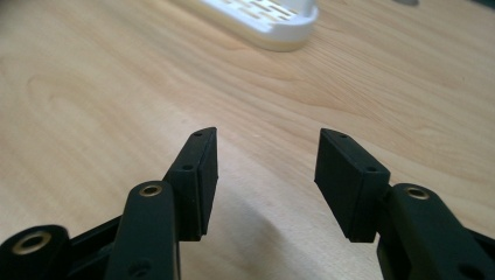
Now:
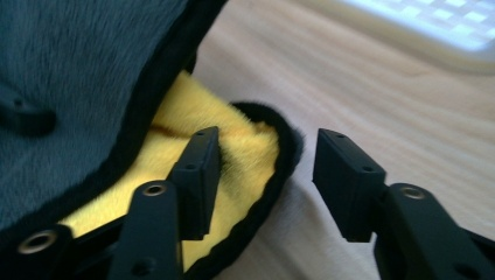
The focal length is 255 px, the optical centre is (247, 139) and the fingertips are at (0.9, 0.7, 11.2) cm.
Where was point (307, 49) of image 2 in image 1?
[156, 27]
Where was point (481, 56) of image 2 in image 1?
[271, 37]
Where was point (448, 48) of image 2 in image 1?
[254, 31]
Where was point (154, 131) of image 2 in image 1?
out of view
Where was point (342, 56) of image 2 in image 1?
[183, 34]
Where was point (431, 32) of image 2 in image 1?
[244, 20]
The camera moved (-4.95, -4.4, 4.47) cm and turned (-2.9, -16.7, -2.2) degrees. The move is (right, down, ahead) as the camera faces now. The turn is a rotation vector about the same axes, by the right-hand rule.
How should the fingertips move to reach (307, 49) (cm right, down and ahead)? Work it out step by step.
Match in image 1: (156, 27)
Lens distortion: small
Without the rotation = (156, 27) rotated by (2.9, 16.7, 2.2) degrees = (237, 16)
Parallax in x = 237 - 307 = -70 px
Pixels from centre = 237 - 247 = -10 px
Depth = (focal length * move right - pixels from centre * move ahead) / parallax = (255 * (-4.95) - (-10) * 4.47) / (-70) = (-1262.25 - (-44.7)) / (-70) = -1217.55 / (-70) = 17.4 cm
Right of the camera = (x - centre x) * depth / focal length = (307 - 247) * 17.4 / 255 = 4.1 cm
Down from the camera = (y - centre y) * depth / focal length = (49 - 139) * 17.4 / 255 = -6.1 cm
Offset = (right, down, depth) - fingertips = (4.1, -6.1, 17.4) - (0.9, 0.7, 11.2) = (3.2, -6.8, 6.2) cm
Between the fingers? no
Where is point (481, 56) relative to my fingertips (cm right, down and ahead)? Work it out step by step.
Match in image 1: (271, 37)
Lens distortion: small
Without the rotation = (271, 37) rotated by (2.9, 16.7, 2.2) degrees = (357, 16)
Parallax in x = 357 - 481 = -124 px
Pixels from centre = 357 - 247 = 110 px
Depth = (focal length * move right - pixels from centre * move ahead) / parallax = (255 * (-4.95) - 110 * 4.47) / (-124) = (-1262.25 - 491.7) / (-124) = -1753.95 / (-124) = 14.1 cm
Right of the camera: about 13.1 cm
Down from the camera: about -4.6 cm
Offset = (right, down, depth) - fingertips = (13.1, -4.6, 14.1) - (0.9, 0.7, 11.2) = (12.2, -5.3, 2.9) cm
Between the fingers? no
